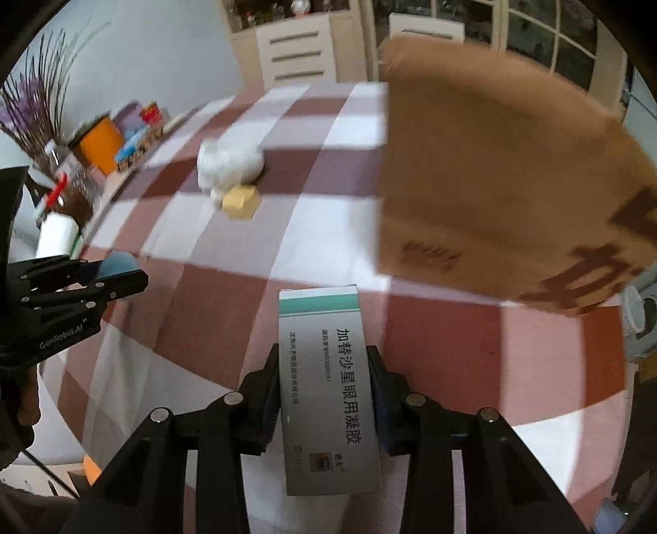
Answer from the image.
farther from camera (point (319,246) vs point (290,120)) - point (290,120)
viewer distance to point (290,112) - 377 millimeters
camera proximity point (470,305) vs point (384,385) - point (384,385)
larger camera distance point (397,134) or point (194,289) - point (194,289)
